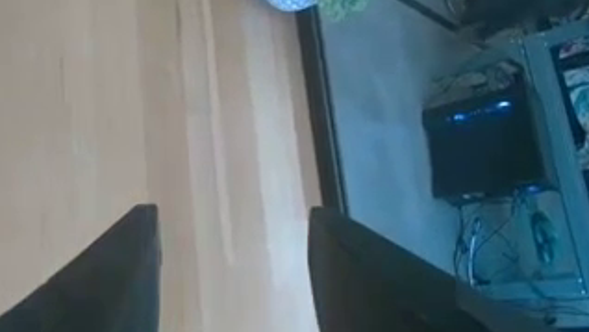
Prompt: Is the spot at pixel (354, 125) farther from the camera than the spot at pixel (145, 175), or is it the other way around? Reply in plain English.
Response: The spot at pixel (354, 125) is the more distant one.

Prompt: The spot at pixel (145, 175) is how far from the spot at pixel (465, 128)? Reply in plain English.
Response: About 9.6 feet apart.

Prompt: Where along the depth axis is the spot at pixel (465, 128), counting from the camera? Reply in plain English.
Response: The spot at pixel (465, 128) sits about 10.5 feet away.

Prompt: Looking at this photo, would you say the spot at pixel (576, 145) is nearer to the camera than the spot at pixel (15, 4)?
Response: No.

Prompt: How much distance separates the camera from the spot at pixel (552, 293)? Reply in plain English.
Response: 10.8 feet or so.

